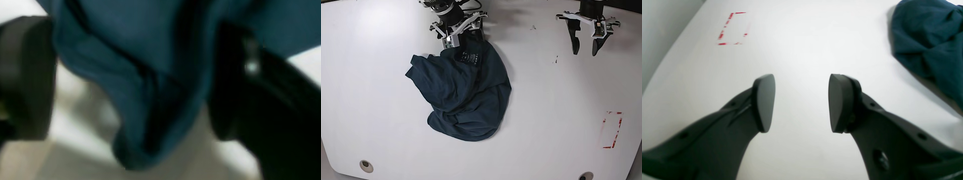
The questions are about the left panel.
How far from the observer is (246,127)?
8.8cm

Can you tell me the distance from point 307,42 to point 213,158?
59 millimetres

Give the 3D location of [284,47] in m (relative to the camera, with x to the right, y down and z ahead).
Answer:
(0.041, -0.015, 0.104)

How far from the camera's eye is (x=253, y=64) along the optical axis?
3.19 inches

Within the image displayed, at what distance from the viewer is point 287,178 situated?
0.252 feet

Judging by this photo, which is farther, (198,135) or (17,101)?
(198,135)

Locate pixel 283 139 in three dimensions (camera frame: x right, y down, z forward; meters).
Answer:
(0.029, 0.011, 0.076)

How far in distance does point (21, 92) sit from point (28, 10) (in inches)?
3.57

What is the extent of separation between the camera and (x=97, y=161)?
5.58 inches

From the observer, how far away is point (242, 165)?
0.422 ft

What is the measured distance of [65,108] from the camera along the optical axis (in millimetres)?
145

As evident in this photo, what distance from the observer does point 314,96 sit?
72 mm

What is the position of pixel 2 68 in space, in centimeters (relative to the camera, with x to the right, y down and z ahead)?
(-4.3, -0.6, 7.6)

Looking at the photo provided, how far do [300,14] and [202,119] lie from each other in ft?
0.18

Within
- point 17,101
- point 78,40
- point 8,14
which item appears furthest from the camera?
point 8,14

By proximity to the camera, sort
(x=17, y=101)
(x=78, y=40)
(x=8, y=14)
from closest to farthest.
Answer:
(x=17, y=101) < (x=78, y=40) < (x=8, y=14)

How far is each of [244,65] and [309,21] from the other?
1.46 inches

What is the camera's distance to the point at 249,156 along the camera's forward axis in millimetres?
128

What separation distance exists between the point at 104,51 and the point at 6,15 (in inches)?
3.21

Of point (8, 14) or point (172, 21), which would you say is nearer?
point (172, 21)

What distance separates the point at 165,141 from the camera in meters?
0.10

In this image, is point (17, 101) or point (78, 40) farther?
point (78, 40)
